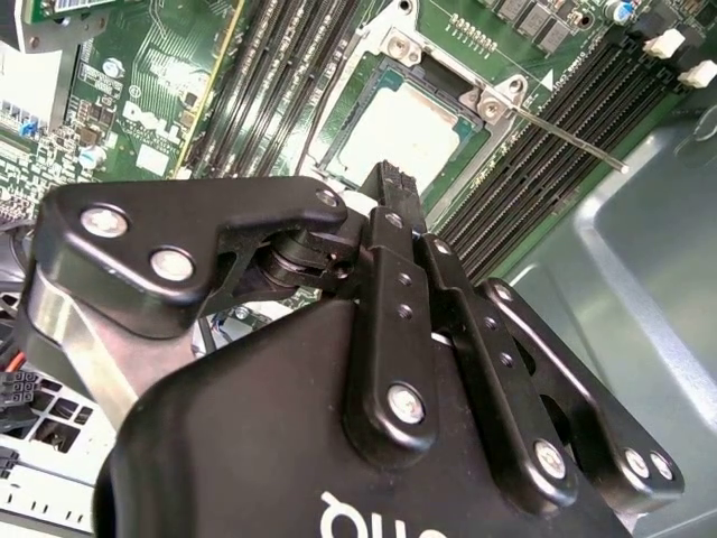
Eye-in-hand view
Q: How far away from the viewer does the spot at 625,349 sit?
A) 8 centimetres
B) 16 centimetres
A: B
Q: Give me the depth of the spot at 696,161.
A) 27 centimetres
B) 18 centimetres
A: B
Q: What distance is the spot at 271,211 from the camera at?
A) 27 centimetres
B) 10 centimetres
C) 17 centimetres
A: B
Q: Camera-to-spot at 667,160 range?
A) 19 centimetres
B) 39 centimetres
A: A
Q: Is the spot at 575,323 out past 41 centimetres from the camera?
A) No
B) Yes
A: A
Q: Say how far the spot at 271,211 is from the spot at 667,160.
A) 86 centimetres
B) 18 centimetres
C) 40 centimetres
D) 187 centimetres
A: B
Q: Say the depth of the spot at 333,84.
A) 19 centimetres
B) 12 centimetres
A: A
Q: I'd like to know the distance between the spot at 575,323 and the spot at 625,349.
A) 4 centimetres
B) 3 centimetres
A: B
